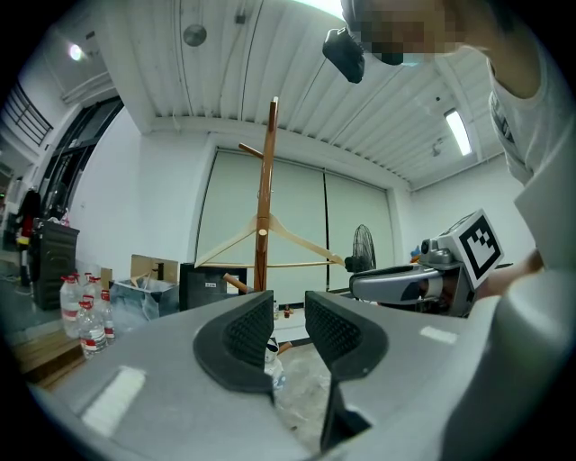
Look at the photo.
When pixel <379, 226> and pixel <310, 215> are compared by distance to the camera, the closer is pixel <310, 215>.
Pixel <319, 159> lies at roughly one hundred ninety-three centimetres from the camera.
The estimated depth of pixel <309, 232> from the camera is one hundred eighty-three centimetres.
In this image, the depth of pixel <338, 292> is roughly one hundred eighty-two centimetres.
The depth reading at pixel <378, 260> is two hundred eighteen centimetres.
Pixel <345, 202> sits two hundred fifteen centimetres from the camera.
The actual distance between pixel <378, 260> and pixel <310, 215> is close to one hundred fifty-six centimetres.
